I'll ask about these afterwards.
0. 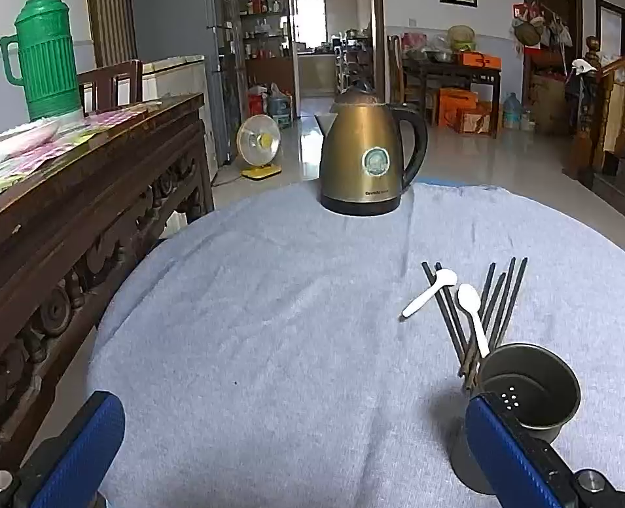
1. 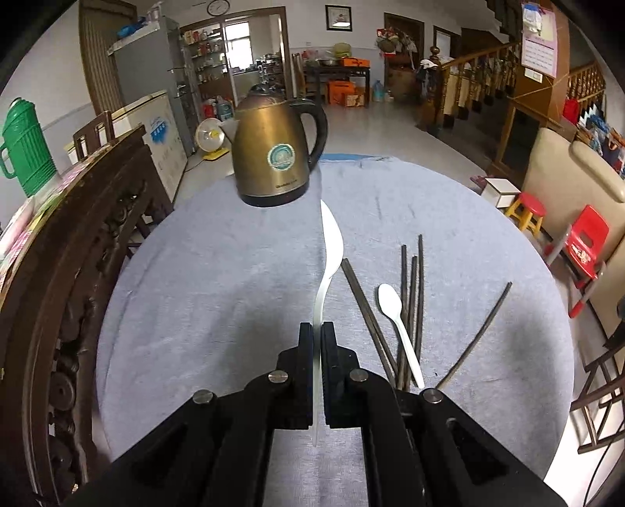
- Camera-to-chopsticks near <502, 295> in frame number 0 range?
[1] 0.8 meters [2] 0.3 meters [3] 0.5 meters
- 3
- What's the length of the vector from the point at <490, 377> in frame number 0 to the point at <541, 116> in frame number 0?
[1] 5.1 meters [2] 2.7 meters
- 1
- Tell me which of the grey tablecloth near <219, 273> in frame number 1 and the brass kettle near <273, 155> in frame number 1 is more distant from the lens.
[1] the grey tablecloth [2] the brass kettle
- 2
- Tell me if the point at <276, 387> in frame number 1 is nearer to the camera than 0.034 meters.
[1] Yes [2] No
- 2
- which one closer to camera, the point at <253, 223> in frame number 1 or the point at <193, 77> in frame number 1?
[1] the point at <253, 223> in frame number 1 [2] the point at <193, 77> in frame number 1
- 1
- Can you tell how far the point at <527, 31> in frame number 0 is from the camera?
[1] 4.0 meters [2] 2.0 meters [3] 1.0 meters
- 1
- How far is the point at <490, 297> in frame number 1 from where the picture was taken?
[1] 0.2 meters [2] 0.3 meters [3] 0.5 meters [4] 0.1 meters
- 2
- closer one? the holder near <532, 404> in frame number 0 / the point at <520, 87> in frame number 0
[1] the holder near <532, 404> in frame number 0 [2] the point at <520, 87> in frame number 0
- 1
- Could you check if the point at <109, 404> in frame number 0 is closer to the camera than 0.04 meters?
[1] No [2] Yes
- 1
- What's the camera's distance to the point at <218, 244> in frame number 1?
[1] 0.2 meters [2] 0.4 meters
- 2
